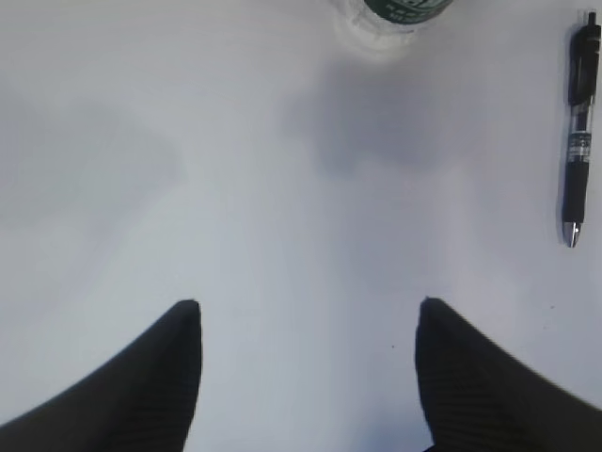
From fingertips to the bottle at (379, 27), what's the distance? A rough figure will do. 21 cm
What's the along-axis gap between the gripper tips and the pen at (586, 40)? A rough figure will do. 21 cm
In tool terms, how much left/right and up/down until the tool tip points at the pen at (586, 40)? A rough figure will do. right by 17 cm; up by 7 cm
